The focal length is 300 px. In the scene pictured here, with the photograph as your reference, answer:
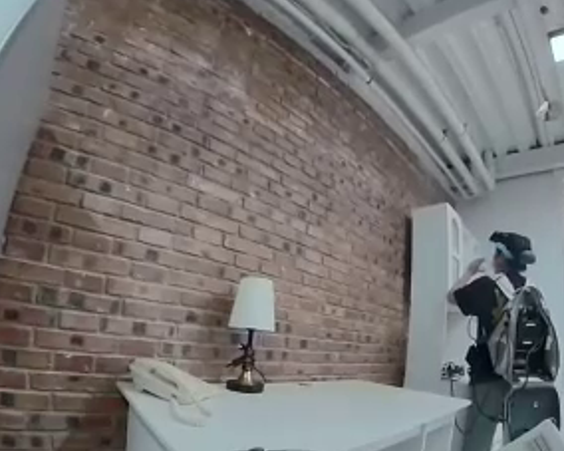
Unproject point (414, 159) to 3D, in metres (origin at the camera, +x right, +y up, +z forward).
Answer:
(1.073, 0.567, 2.455)

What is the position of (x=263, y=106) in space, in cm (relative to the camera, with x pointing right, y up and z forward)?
(-7.8, 53.7, 136.7)

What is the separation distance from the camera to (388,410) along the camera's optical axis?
801mm

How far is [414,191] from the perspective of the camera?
2335 millimetres

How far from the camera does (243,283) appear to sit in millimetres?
971

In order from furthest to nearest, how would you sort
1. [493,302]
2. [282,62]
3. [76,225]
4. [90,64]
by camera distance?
[282,62] > [493,302] > [90,64] > [76,225]

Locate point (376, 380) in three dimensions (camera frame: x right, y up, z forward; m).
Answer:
(0.580, -0.887, 1.578)

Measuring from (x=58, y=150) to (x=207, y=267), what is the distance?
596 mm

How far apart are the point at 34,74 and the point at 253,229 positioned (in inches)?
33.94

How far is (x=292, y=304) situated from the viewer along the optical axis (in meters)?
1.24

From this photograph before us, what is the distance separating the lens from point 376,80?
189.1 centimetres

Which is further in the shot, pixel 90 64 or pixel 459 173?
pixel 459 173

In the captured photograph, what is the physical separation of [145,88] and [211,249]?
0.61 m

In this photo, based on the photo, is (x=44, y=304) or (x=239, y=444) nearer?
(x=239, y=444)

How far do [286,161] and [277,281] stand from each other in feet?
1.79

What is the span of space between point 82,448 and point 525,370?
5.845 ft

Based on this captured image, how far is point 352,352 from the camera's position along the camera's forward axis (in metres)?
1.46

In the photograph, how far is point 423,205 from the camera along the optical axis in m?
2.42

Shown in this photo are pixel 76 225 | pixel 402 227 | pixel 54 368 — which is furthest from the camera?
pixel 402 227

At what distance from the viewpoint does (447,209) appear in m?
1.92

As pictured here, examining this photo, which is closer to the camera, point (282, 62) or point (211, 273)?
point (211, 273)

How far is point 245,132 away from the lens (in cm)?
126.3

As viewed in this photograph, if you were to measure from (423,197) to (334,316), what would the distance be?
1550 millimetres
